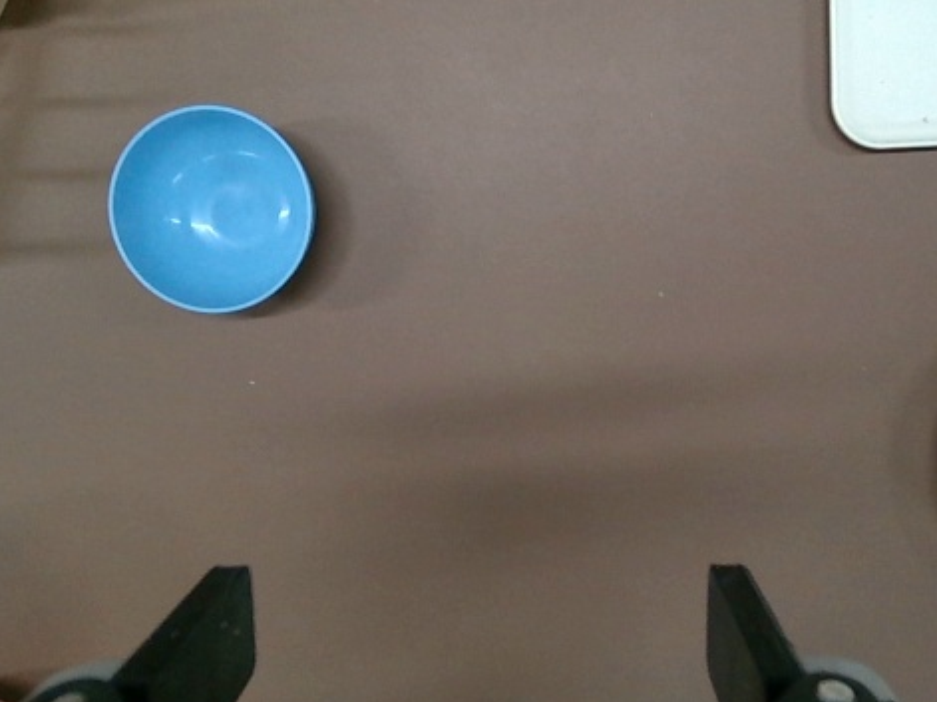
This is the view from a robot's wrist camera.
How wide is the blue bowl from the gripper's point of view?
Options: 0.132 metres | 0.263 metres | 0.034 metres | 0.067 metres
0.132 metres
